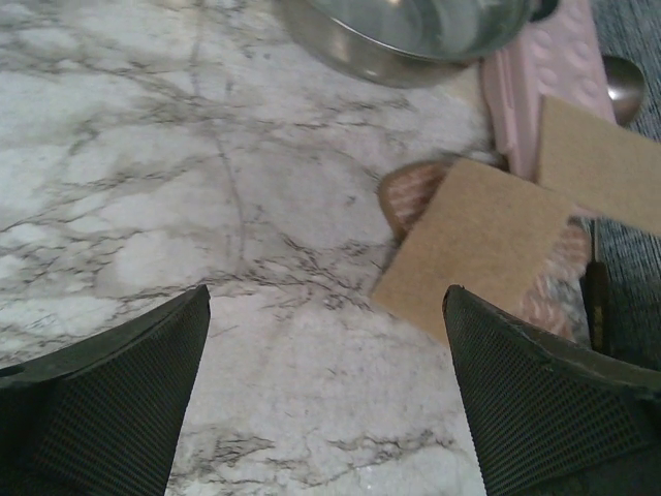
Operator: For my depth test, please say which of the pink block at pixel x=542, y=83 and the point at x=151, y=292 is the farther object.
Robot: pink block at pixel x=542, y=83
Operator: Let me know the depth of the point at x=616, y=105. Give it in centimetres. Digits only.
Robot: 41.3
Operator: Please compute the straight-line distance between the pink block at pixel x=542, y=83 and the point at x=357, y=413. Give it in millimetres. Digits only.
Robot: 344
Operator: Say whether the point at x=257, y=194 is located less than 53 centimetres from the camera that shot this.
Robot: Yes
